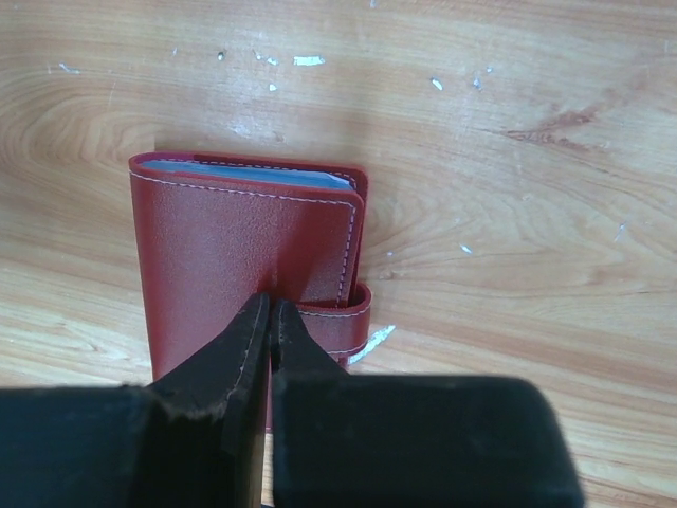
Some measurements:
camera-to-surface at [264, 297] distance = 13.8 cm
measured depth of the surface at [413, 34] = 12.9 cm
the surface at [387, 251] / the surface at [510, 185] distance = 4.3 cm
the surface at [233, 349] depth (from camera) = 9.4 cm
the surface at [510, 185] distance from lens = 14.6 cm
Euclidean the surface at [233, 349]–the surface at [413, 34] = 9.8 cm
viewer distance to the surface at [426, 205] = 15.1 cm
